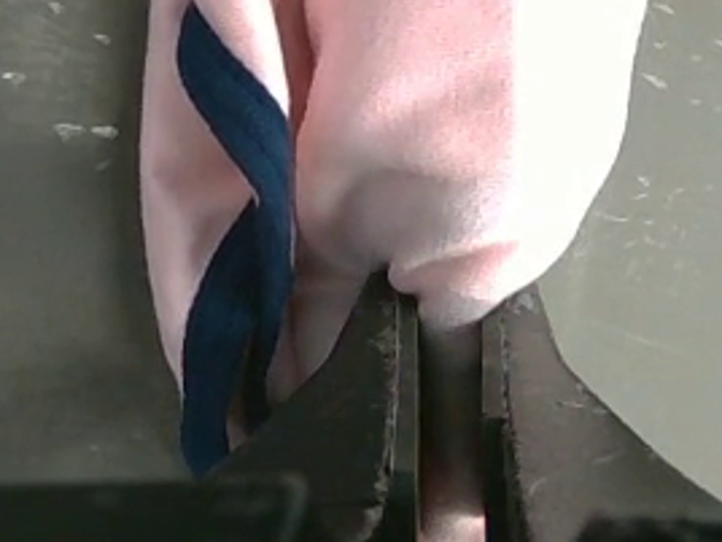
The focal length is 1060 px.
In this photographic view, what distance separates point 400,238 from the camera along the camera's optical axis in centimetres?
12.2

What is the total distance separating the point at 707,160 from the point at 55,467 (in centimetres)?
12.8

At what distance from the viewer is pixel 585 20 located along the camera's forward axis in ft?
0.381

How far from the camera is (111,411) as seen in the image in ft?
0.468

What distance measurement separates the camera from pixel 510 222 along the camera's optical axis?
0.119m

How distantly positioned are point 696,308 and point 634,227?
0.089 feet

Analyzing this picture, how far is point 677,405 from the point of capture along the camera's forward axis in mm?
209

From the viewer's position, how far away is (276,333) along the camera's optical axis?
127mm

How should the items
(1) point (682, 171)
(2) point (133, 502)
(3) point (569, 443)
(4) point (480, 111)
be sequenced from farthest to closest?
(1) point (682, 171) → (4) point (480, 111) → (3) point (569, 443) → (2) point (133, 502)

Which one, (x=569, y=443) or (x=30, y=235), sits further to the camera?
(x=30, y=235)

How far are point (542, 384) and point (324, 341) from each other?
0.123 feet

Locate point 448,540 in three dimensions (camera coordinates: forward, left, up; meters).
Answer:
(0.117, -0.010, -0.029)

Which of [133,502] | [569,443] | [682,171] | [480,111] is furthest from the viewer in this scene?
[682,171]

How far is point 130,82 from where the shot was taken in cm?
13.2

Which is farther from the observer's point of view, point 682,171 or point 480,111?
point 682,171

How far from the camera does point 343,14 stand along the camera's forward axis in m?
0.116

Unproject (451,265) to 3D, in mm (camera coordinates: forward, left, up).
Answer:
(122, -11, 1)

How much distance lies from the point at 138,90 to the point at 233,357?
36 millimetres

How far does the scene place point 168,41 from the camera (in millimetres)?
124

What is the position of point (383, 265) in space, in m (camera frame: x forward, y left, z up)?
(0.127, -0.003, 0.001)

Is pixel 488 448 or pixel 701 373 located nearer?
pixel 488 448
